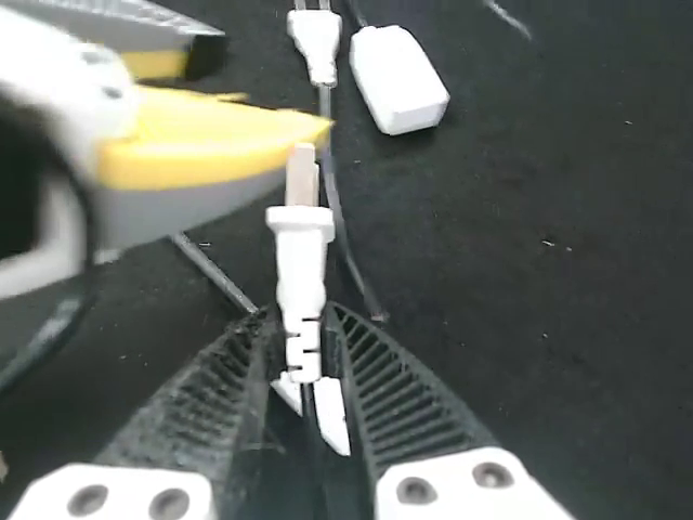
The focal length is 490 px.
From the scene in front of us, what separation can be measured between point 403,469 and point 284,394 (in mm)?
130

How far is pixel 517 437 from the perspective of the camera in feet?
0.659

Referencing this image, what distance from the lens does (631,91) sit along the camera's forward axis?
0.263 m

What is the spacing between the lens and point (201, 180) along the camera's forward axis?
0.091 m

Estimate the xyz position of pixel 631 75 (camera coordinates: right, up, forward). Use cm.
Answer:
(15.8, 9.6, 26.7)

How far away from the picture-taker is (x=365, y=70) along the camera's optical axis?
24.0 centimetres

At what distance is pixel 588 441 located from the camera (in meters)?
0.203

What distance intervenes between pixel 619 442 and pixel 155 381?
191 mm

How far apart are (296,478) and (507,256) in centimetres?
13.2

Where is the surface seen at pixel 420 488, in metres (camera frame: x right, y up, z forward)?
(0.012, -0.036, 0.076)

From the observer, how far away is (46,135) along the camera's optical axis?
7.1 cm

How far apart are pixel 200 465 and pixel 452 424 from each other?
4.3cm

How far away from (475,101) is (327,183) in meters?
0.091

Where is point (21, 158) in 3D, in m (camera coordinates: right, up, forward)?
(-0.047, 0.014, 0.072)

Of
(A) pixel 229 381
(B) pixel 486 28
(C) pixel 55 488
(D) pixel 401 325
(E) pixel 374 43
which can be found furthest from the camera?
(B) pixel 486 28

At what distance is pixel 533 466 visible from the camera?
198 millimetres

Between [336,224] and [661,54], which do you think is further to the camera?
[661,54]

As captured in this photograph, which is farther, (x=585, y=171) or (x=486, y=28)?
(x=486, y=28)

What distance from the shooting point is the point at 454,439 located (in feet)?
0.278

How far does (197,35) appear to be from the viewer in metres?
0.130

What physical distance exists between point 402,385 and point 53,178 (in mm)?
71

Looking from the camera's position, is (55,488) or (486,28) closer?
(55,488)

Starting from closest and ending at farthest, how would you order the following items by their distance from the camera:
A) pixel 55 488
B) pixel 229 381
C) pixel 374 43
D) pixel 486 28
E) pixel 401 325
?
pixel 55 488 → pixel 229 381 → pixel 401 325 → pixel 374 43 → pixel 486 28
